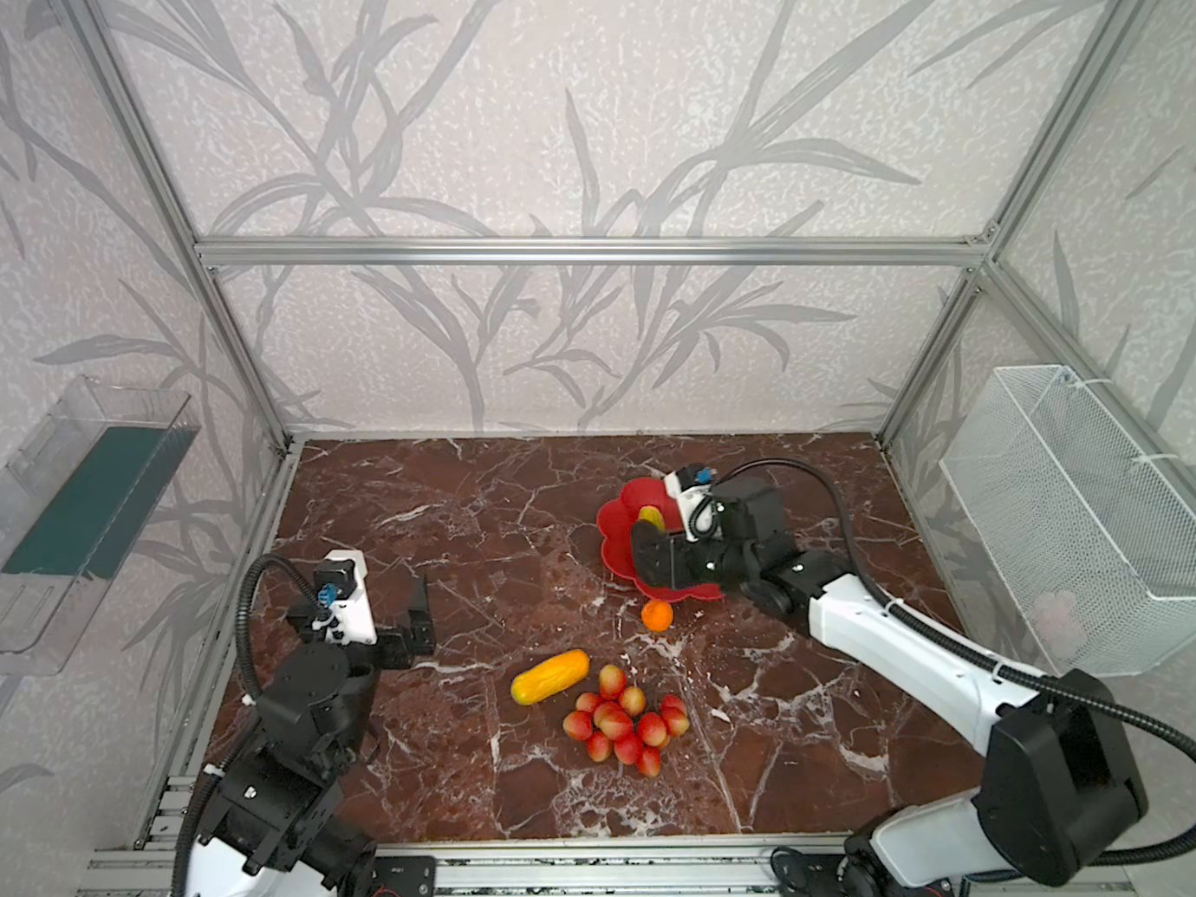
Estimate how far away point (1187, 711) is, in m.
0.693
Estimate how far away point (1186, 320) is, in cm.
69.7
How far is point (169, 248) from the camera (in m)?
0.929
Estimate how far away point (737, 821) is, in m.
0.810
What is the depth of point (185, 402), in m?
0.764
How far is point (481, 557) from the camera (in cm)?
106.8
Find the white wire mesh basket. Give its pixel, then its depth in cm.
(1096, 581), 78.8 cm
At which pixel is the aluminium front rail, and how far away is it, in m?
(682, 887), 0.769 m
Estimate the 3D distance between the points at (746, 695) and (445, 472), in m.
0.639
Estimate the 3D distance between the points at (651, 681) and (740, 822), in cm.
20.7
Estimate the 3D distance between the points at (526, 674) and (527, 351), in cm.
56.1
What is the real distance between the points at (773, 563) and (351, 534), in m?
0.720
